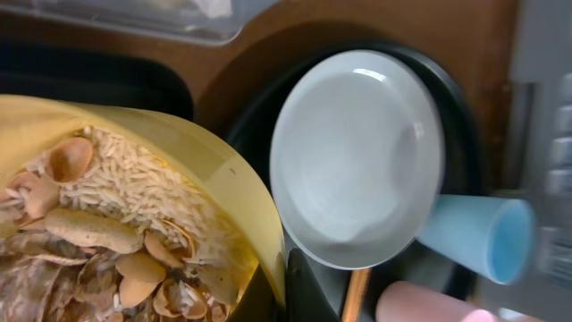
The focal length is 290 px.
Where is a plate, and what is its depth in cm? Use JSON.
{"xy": [356, 150], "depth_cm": 27.3}
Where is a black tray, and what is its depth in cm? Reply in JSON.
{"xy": [248, 138], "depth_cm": 22.3}
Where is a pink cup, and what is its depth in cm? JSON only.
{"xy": [409, 303], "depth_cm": 27.9}
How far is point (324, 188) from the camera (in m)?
0.259
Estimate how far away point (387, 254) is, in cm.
26.8
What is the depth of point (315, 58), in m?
0.228
